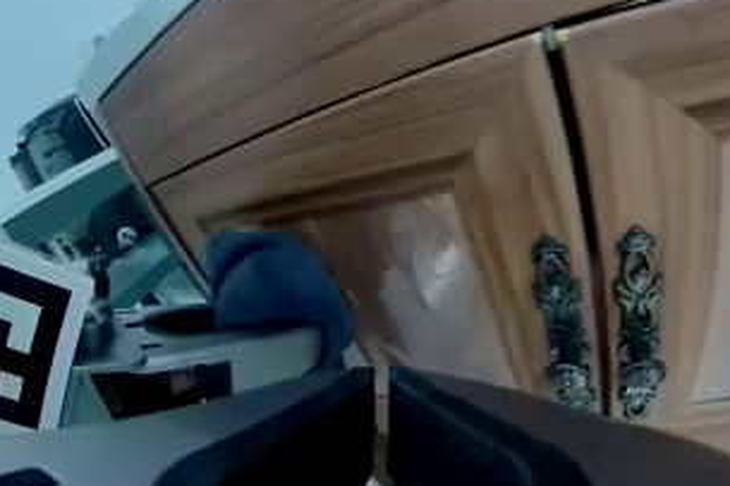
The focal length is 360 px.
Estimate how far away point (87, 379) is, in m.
0.10
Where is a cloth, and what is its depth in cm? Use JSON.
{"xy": [278, 283], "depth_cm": 19.0}
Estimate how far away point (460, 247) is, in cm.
17.1
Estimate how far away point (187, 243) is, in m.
0.26
